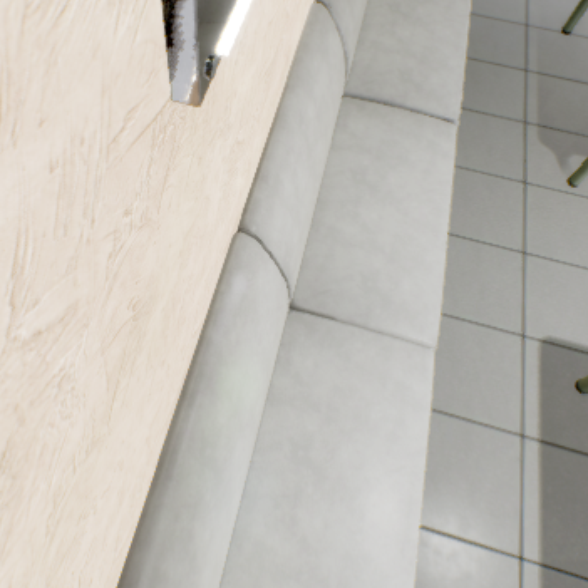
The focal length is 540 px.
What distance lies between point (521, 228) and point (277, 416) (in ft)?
6.59

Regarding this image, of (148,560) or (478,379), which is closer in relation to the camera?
(148,560)

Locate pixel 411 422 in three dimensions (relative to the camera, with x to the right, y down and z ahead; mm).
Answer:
(401, 440, 2035)

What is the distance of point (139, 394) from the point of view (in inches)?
52.7

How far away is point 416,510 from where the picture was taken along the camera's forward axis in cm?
193

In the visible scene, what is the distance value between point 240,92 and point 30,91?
3.80 feet

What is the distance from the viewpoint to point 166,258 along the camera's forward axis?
121cm

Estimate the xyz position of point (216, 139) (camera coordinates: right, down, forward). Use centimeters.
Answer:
(-21, -42, 140)

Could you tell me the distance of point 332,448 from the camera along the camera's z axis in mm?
1926

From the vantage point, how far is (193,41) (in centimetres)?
78

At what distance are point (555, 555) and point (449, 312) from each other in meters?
1.10

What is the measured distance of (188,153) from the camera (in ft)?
3.73

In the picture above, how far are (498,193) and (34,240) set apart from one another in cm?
314

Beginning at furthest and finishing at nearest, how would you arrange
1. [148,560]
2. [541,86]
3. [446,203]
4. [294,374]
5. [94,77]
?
1. [541,86]
2. [446,203]
3. [294,374]
4. [148,560]
5. [94,77]

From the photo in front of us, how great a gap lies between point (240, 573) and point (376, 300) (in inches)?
41.6

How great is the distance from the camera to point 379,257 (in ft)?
7.42

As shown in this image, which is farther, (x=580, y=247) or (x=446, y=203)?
(x=580, y=247)

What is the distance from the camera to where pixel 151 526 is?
1.34m

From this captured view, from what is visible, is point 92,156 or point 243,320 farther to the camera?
point 243,320

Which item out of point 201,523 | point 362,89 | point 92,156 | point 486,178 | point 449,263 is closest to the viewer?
point 92,156

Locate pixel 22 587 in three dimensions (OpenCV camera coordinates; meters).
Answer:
(-0.44, 0.46, 0.88)

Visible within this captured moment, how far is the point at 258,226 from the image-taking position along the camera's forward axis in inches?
67.9

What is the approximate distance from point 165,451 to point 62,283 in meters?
0.83
